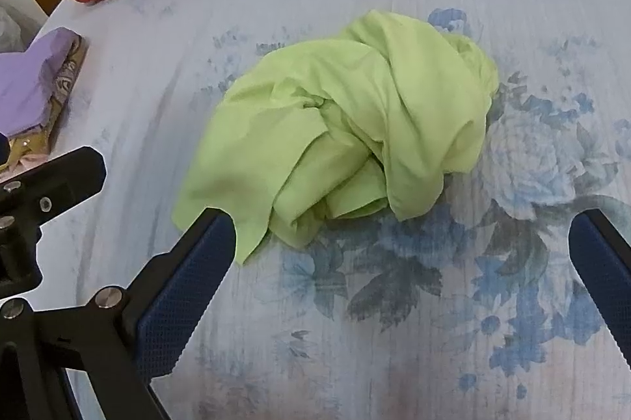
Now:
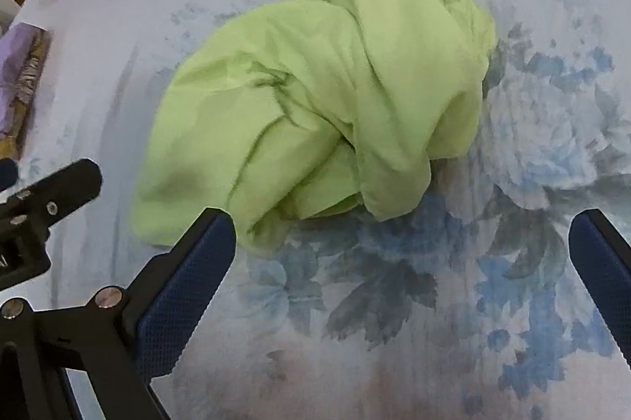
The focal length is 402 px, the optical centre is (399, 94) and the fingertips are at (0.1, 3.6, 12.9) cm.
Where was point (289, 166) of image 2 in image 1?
[327, 174]
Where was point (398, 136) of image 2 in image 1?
[420, 153]
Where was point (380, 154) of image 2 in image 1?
[406, 166]
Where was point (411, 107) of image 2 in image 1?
[431, 131]
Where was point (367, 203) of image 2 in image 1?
[392, 205]
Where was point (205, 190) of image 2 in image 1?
[254, 190]
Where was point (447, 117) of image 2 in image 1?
[458, 140]
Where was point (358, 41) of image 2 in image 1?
[389, 76]
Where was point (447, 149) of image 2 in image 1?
[457, 166]
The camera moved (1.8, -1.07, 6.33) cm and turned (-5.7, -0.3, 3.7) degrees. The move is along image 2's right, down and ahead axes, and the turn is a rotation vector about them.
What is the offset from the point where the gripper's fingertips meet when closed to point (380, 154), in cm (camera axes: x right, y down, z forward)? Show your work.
Match in image 1: (406, 166)
Lens distortion: small
With the camera's turn undone = (406, 166) rotated by (5.7, 0.3, -3.7) degrees = (411, 125)
Disparity in x = 411 - 380 = 31 px
Pixels from centre = 411 - 399 = 12 px
Depth = (focal length * move right - pixels from centre * move ahead) / disparity = (402 * 1.8 - 12 * 6.33) / 31 = (723.6 - 75.96) / 31 = 647.64 / 31 = 20.9 cm
Right of the camera = (x - centre x) * depth / focal length = (380 - 399) * 20.9 / 402 = -1.0 cm
Down from the camera = (y - centre y) * depth / focal length = (154 - 94) * 20.9 / 402 = 3.1 cm
From the fingertips = (right, down, depth) - fingertips = (-1.0, 3.1, 20.9) - (0.1, 3.6, 12.9) = (-1.1, -0.5, 8.0) cm
Would closing now pinch that exact spot? no
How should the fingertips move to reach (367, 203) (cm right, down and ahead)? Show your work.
Match in image 1: (392, 205)
Lens distortion: small
With the camera's turn undone = (392, 205) rotated by (5.7, 0.3, -3.7) degrees = (400, 163)
Disparity in y = 163 - 203 = -40 px
Pixels from centre = 163 - 94 = 69 px
Depth = (focal length * move down - pixels from centre * move ahead) / disparity = (402 * (-1.07) - 69 * 6.33) / (-40) = (-430.14 - 436.77) / (-40) = -866.91 / (-40) = 21.7 cm
Right of the camera: about -1.7 cm
Down from the camera: about 6.1 cm
From the fingertips = (right, down, depth) - fingertips = (-1.7, 6.1, 21.7) - (0.1, 3.6, 12.9) = (-1.8, 2.5, 8.8) cm
Would closing now pinch that exact spot? no
